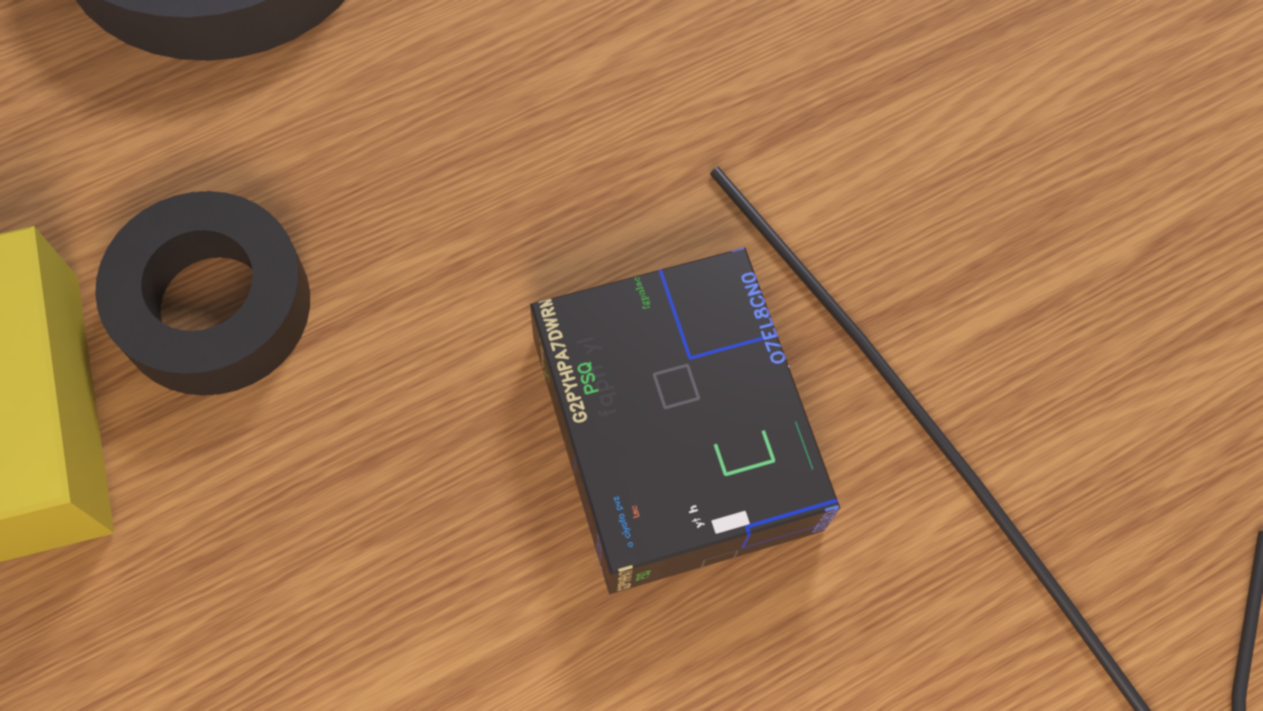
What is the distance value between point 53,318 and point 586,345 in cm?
14.8

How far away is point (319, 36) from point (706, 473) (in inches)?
7.91

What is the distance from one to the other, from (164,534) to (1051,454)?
0.259m

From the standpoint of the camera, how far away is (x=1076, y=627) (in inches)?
14.75

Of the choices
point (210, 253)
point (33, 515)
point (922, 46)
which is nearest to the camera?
point (33, 515)

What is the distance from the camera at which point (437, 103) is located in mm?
432

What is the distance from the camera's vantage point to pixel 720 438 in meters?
0.365

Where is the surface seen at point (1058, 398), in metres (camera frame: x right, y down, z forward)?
(0.129, 0.013, 0.402)

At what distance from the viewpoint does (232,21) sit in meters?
0.419

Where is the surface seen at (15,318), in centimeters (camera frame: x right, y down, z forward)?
(-16.7, -1.0, 36.2)

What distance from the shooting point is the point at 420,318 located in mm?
405

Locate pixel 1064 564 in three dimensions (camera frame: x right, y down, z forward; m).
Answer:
(0.125, 0.060, 0.384)

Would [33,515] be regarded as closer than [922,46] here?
Yes

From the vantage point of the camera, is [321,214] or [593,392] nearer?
[593,392]

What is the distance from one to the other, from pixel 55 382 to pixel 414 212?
0.118 m

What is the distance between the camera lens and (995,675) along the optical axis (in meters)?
0.372

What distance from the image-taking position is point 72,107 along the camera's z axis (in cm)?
42.8

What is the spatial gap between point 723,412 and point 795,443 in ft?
0.070

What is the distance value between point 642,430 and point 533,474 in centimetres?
4.2

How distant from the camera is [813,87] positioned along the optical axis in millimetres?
439

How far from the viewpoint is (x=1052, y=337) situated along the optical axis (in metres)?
0.409

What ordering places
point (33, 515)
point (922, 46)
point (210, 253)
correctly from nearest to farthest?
point (33, 515) < point (210, 253) < point (922, 46)
